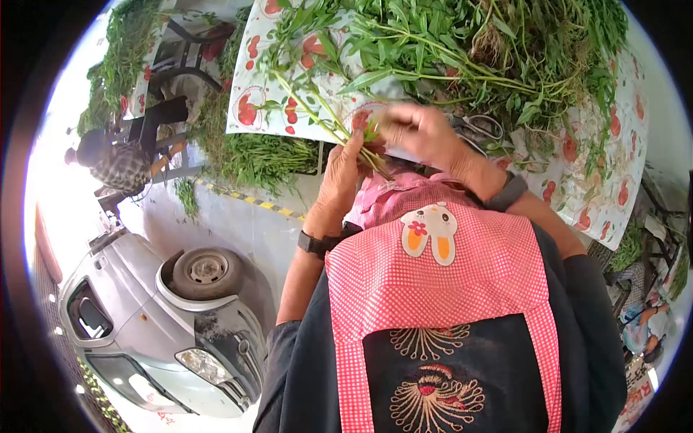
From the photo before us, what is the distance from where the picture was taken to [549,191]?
1.224 ft

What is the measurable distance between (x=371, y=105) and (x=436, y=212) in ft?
0.866

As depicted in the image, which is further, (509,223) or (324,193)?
(324,193)

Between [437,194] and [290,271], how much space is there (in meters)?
0.246

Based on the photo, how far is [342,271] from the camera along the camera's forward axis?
216mm

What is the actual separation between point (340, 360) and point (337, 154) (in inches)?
9.69

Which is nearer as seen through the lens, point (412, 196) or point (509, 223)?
point (509, 223)

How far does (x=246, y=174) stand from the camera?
0.913 meters

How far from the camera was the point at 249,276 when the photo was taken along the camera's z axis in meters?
1.650

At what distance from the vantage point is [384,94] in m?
0.371

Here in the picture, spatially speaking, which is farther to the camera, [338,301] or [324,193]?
[324,193]

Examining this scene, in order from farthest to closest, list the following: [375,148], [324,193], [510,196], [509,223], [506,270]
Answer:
[375,148]
[324,193]
[510,196]
[509,223]
[506,270]

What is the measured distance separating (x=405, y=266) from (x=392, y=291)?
0.028 meters

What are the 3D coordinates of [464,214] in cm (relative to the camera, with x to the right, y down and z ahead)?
(11.1, -0.7, 23.5)

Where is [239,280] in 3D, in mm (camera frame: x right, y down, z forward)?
(-1031, 486, 1547)

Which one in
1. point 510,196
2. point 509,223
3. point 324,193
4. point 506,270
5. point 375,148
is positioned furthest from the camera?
point 375,148

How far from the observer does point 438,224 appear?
0.228 m

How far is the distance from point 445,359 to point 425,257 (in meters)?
0.095

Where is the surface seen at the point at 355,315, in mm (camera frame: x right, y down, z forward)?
(-10, 79, 175)

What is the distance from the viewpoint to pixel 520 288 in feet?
0.495

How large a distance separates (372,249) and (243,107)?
0.480 metres

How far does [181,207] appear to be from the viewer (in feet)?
5.514

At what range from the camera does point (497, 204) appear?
0.244 meters
